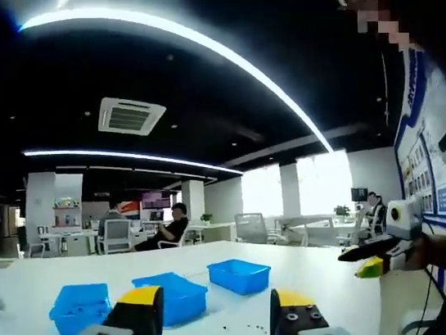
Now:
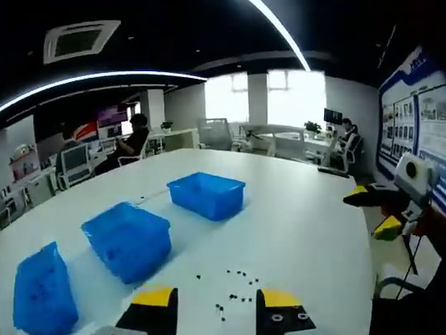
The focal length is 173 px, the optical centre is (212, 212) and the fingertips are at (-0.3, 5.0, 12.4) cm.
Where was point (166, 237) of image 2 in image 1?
[203, 299]
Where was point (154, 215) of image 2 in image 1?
[194, 283]
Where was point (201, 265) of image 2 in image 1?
[229, 321]
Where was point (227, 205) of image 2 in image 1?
[254, 283]
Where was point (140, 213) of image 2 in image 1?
[184, 281]
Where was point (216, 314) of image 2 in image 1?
out of view
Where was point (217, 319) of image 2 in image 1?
out of view
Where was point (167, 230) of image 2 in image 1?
[204, 294]
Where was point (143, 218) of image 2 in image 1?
[185, 285]
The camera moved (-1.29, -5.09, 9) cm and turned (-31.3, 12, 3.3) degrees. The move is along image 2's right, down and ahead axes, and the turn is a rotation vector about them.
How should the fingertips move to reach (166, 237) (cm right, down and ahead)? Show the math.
In image 1: (203, 299)
Lens distortion: too large to triangulate
Estimated depth ≈ 27.4 cm
Right of the camera ≈ -7.5 cm
Down from the camera ≈ 4.1 cm
From the fingertips = (right, down, depth) - fingertips = (-7.5, 4.1, 27.4) - (-0.3, 5.0, 12.4) = (-7.2, -0.9, 15.0) cm
Between the fingers? no
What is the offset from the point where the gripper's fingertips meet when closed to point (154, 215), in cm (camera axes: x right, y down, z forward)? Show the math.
In image 1: (194, 283)
Lens distortion: too large to triangulate
Estimated depth ≈ 29.7 cm
Right of the camera ≈ -10.4 cm
Down from the camera ≈ 0.5 cm
From the fingertips = (right, down, depth) - fingertips = (-10.4, 0.5, 29.7) - (-0.3, 5.0, 12.4) = (-10.1, -4.5, 17.3) cm
Between the fingers? no
